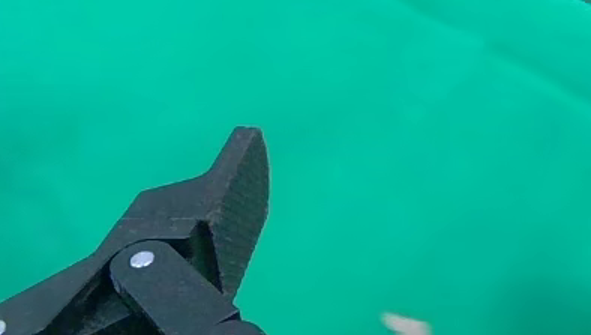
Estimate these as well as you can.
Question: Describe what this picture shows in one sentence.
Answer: A black jointed gripper finger reaches in from the lower left over a plain green surface, with a small pale object partly visible at the bottom edge.

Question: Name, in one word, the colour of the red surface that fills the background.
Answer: Green

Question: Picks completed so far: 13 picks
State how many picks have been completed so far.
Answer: 13 picks

Question: Please give distance of point (558, 72) from the spot near (405, 332). Answer in a sentence.
Answer: In the real scene, point (558, 72) and the spot near (405, 332) are separated by 8.6 inches, point to point.

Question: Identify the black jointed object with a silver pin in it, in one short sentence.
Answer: It is a gripper finger.

